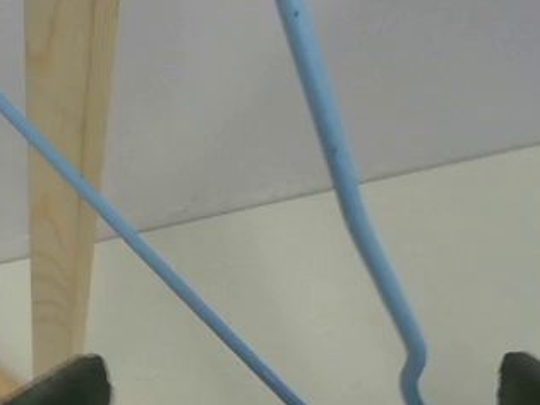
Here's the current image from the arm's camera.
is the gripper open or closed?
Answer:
it's open
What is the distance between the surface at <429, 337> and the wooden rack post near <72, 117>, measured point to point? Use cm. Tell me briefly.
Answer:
Roughly 41.7 cm.
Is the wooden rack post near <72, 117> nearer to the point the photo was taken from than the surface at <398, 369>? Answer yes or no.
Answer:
Yes
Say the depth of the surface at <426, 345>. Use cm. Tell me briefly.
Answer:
Looks like 58.3 cm.
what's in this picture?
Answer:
two light blue wires or rods cross in front of a pale wooden post and plain, light-coloured surfaces, with dark gripper tips at the bottom corners.
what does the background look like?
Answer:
it's plain, with a greyish area above and a cream-coloured area below.
